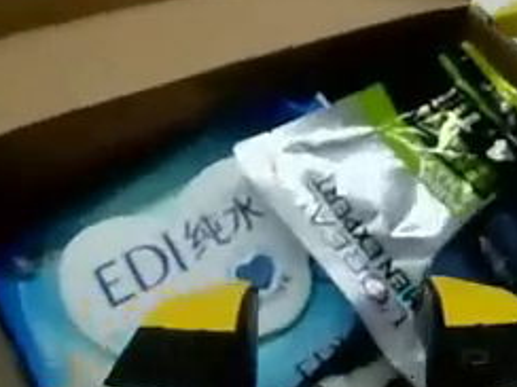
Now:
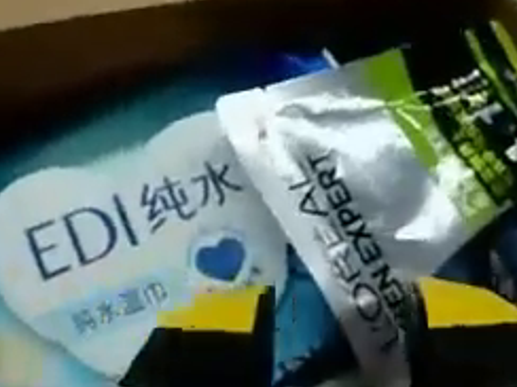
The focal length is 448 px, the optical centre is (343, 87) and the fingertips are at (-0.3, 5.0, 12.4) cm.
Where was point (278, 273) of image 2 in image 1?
[304, 280]
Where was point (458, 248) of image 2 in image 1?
[450, 237]
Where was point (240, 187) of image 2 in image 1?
[263, 213]
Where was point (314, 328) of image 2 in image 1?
[339, 321]
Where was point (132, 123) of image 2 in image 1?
[171, 174]
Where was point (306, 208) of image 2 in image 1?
[316, 221]
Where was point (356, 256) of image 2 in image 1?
[363, 254]
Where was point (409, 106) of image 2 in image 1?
[396, 128]
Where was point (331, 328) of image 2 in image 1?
[353, 319]
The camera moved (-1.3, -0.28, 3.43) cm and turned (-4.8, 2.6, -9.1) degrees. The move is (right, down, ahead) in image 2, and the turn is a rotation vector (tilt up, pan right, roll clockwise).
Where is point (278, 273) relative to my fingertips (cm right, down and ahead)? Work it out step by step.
Match in image 1: (304, 280)
Lens distortion: significant, but it mostly cancels in the depth
With the camera's turn undone = (304, 280) rotated by (4.8, -2.6, 9.1) degrees = (259, 228)
Disparity in y = 228 - 273 = -45 px
Pixels from centre = 228 - 87 = 141 px
Depth = (focal length * move down - pixels from centre * move ahead) / disparity = (448 * (-0.28) - 141 * 3.43) / (-45) = (-125.44 - 483.63) / (-45) = -609.07 / (-45) = 13.5 cm
Right of the camera ~ -2.1 cm
Down from the camera ~ 6.1 cm
Offset = (right, down, depth) - fingertips = (-2.1, 6.1, 13.5) - (-0.3, 5.0, 12.4) = (-1.8, 1.1, 1.1) cm
Between the fingers? maybe
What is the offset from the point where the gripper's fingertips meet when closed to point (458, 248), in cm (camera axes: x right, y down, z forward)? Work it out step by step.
Match in image 1: (450, 237)
Lens distortion: significant, but it mostly cancels in the depth
With the camera's turn undone = (450, 237) rotated by (4.8, -2.6, 9.1) degrees = (405, 208)
Disparity in x = 405 - 458 = -53 px
Pixels from centre = 405 - 343 = 62 px
Depth = (focal length * move right - pixels from centre * move ahead) / disparity = (448 * (-1.3) - 62 * 3.43) / (-53) = (-582.4 - 212.66) / (-53) = -795.06 / (-53) = 15.0 cm
Right of the camera ~ 4.2 cm
Down from the camera ~ 5.8 cm
Offset = (right, down, depth) - fingertips = (4.2, 5.8, 15.0) - (-0.3, 5.0, 12.4) = (4.5, 0.8, 2.6) cm
Between the fingers? no
